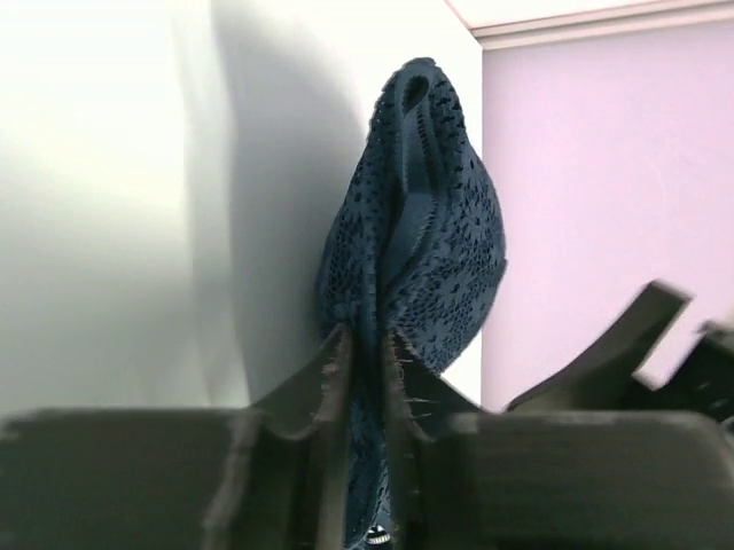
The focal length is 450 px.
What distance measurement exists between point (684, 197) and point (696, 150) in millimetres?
65

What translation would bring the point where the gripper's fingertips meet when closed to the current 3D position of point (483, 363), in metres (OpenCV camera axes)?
(0.214, 0.138, 0.665)

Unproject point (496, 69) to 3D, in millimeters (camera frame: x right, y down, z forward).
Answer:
(192, -312, 662)

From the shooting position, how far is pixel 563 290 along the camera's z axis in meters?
0.726

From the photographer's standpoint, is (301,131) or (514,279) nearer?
(301,131)

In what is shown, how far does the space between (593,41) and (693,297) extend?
1.321ft

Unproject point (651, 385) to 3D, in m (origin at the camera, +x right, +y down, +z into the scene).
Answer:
(0.160, 0.060, 0.248)

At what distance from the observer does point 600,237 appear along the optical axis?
684 mm

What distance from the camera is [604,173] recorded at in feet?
2.149

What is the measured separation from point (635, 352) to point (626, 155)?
1.689 ft

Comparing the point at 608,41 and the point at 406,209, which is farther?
the point at 608,41

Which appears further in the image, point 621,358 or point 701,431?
point 621,358

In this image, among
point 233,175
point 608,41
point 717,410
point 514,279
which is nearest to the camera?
point 233,175

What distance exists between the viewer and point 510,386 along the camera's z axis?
31.88 inches

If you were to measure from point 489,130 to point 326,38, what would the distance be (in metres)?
0.556

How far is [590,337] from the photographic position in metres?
0.735

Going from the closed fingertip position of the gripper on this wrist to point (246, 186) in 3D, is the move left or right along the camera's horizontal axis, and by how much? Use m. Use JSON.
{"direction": "left", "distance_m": 0.037}

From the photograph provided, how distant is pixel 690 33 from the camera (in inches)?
22.57

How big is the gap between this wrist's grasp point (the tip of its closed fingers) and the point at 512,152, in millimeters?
623

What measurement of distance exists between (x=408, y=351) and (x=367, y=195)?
49 millimetres

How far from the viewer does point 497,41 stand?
64.0 cm

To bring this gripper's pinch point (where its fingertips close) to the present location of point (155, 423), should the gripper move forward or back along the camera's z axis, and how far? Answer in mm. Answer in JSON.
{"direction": "back", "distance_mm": 116}

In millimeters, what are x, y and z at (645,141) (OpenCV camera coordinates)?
(394, -194, 626)

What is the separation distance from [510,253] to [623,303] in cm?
19.0

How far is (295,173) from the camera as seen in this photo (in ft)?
0.554

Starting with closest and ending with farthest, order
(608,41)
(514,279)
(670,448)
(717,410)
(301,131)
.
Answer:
(670,448)
(301,131)
(717,410)
(608,41)
(514,279)

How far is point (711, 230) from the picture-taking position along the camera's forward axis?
0.630m
